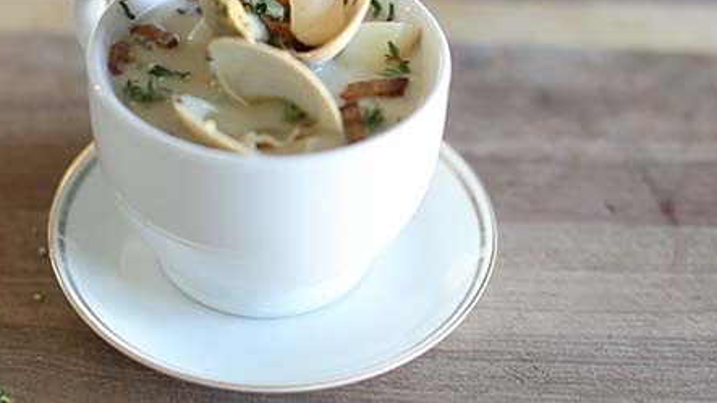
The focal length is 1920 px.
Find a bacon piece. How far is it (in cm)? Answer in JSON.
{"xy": [376, 88], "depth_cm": 59.0}
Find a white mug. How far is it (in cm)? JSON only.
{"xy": [261, 196], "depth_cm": 55.5}
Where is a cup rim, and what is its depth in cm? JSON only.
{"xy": [229, 157], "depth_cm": 54.8}
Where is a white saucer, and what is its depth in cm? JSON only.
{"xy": [288, 343], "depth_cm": 59.5}
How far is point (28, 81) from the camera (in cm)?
73.9
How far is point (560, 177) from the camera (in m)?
0.688
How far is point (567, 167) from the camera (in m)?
0.693
